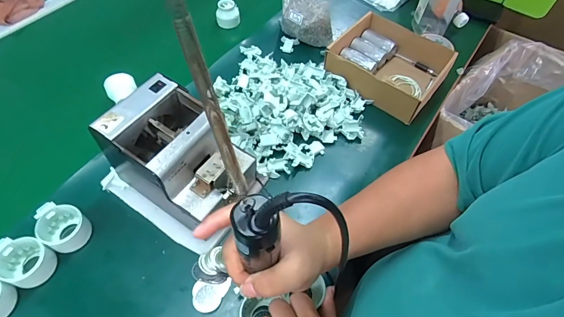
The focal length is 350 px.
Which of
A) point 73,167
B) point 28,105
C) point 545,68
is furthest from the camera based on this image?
point 73,167

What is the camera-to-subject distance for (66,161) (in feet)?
3.35

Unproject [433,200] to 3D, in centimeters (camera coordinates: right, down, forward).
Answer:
(18.0, 5.0, 41.2)

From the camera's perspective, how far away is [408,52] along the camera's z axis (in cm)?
74.0

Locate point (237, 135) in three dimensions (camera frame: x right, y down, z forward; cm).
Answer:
(-7.8, -4.1, 62.1)

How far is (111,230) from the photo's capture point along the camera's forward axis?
53.5 centimetres

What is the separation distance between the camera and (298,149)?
0.62 m

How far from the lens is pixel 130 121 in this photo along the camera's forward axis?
0.47 metres

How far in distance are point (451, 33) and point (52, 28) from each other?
3.141ft

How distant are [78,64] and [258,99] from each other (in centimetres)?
59.6

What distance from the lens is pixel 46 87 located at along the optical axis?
926 millimetres

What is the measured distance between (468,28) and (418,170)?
56.4 cm

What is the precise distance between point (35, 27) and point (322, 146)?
0.76 metres

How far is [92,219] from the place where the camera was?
0.54 meters

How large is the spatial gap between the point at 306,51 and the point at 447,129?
0.35 metres

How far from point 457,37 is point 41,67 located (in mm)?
1024

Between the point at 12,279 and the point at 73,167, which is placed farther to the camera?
the point at 73,167

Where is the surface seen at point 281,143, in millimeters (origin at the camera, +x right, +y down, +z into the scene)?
(0, -27, 620)

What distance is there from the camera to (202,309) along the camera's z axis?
47.5cm

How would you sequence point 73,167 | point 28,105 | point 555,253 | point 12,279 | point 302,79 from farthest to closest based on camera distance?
point 73,167 → point 28,105 → point 302,79 → point 12,279 → point 555,253

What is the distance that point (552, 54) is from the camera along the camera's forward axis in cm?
82.9

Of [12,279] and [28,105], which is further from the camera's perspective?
[28,105]

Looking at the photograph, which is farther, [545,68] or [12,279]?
[545,68]
